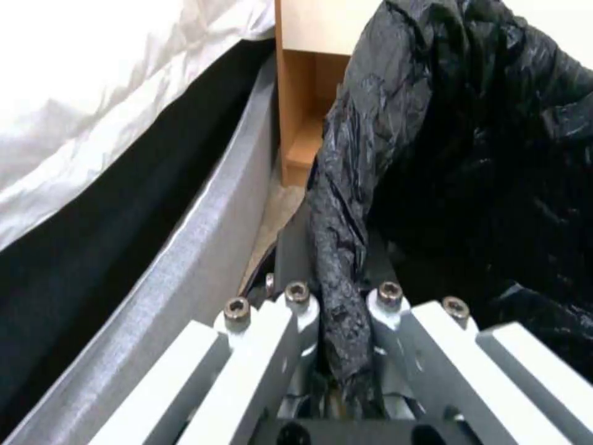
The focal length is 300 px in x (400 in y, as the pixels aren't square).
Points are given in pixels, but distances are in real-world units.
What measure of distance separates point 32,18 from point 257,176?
0.459m

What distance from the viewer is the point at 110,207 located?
0.353m

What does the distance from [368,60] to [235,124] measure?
537 millimetres

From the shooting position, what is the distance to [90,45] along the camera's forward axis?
25.9cm

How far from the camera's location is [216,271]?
19.72 inches

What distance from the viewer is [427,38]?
136 mm

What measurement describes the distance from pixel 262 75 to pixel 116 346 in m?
0.552

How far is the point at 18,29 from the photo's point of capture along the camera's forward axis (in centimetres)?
20.9

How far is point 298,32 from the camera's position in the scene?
60.5 cm

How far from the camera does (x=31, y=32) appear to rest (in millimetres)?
216

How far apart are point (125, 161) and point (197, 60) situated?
0.485ft

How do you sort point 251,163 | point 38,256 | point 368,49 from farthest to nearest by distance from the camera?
1. point 251,163
2. point 38,256
3. point 368,49

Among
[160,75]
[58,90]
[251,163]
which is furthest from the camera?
[251,163]

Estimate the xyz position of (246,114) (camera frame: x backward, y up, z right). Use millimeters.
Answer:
(-658, 176, -112)

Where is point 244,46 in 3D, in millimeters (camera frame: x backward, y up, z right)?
(-640, 281, -113)

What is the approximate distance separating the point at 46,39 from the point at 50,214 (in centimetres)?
11.2

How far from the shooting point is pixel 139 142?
377 millimetres

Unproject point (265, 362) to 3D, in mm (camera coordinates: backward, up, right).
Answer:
(-73, -26, -8)

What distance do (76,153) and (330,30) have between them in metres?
0.472

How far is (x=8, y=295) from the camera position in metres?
0.267

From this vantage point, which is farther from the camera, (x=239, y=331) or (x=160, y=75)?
(x=160, y=75)

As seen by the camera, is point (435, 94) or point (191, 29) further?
point (191, 29)

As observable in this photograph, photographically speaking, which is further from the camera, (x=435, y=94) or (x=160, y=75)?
(x=160, y=75)
